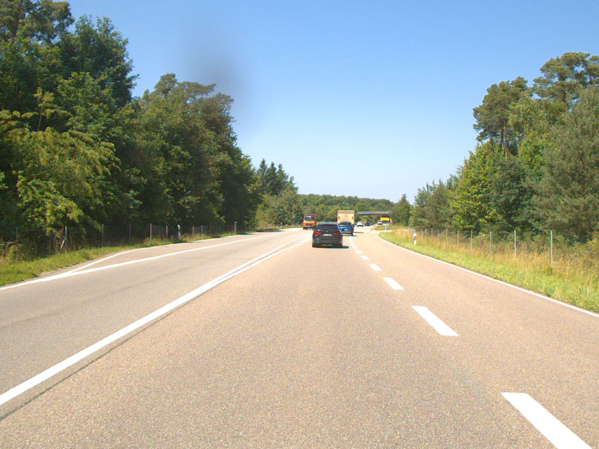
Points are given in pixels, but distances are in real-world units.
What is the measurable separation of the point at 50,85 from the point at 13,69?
304 centimetres

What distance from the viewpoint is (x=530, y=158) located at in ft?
160

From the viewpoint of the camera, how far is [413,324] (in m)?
9.41

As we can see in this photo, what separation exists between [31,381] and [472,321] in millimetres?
6399

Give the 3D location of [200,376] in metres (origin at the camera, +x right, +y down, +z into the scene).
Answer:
(-0.98, 1.43, 6.33)

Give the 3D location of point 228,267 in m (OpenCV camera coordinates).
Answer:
(-2.22, 1.30, 20.11)

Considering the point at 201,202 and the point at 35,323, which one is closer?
the point at 35,323

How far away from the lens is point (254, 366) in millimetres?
6790

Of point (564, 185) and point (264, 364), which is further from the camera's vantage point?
point (564, 185)

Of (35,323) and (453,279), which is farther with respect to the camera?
(453,279)

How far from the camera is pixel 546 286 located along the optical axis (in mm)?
14899

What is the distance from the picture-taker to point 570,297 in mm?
13327

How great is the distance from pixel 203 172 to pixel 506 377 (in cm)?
6228

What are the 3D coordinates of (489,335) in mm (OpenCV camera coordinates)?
(2628, 1463, 8626)

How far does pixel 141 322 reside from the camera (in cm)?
942

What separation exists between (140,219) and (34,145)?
19338 millimetres

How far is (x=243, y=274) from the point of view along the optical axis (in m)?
17.9

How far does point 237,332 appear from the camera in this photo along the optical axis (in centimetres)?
867

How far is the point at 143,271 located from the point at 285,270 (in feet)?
13.8

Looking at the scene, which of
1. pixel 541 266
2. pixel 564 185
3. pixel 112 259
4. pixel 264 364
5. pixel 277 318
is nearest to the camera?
pixel 264 364

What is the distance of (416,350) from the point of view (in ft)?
24.6

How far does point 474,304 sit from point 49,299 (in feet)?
26.2

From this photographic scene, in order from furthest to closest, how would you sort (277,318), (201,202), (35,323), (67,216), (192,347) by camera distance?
(201,202)
(67,216)
(277,318)
(35,323)
(192,347)
